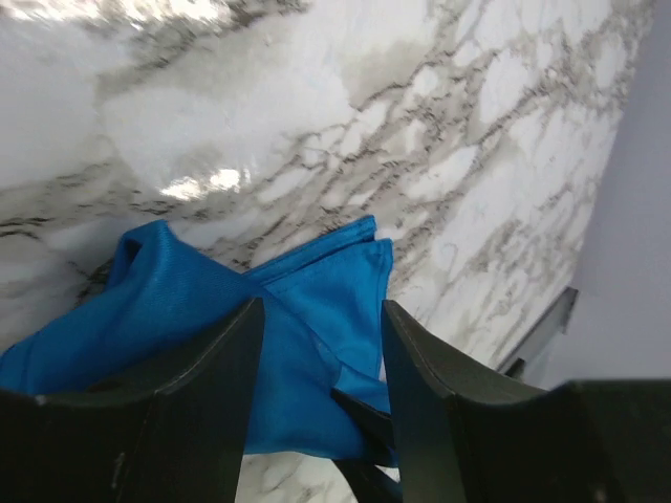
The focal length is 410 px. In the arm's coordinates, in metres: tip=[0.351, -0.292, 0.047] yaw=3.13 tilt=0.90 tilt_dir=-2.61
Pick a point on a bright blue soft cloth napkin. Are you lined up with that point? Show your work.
Bright blue soft cloth napkin: at (322, 292)
Where the gripper would land if lowered straight down: (272, 282)
Gap right in the picture ~ 0.027 m
Gap up in the picture ~ -0.017 m
Picture right, in the arm's axes = (cos(yaw), sin(yaw)) = (cos(3.13), sin(3.13)) = (-1.000, 0.012)
Picture up, in the arm's axes = (-sin(yaw), cos(yaw)) = (-0.012, -1.000)
Move = gap right * picture right + gap up * picture up = 0.027 * (-1.000, 0.012) + (-0.017) * (-0.012, -1.000) = (-0.027, 0.017) m
New position = tip + move = (0.351, -0.292) + (-0.027, 0.017) = (0.324, -0.275) m
Distance to move = sqrt((-0.027)**2 + 0.017**2) = 0.032 m
Lined up (within 0.02 m)? 0.032 >= 0.02, so no
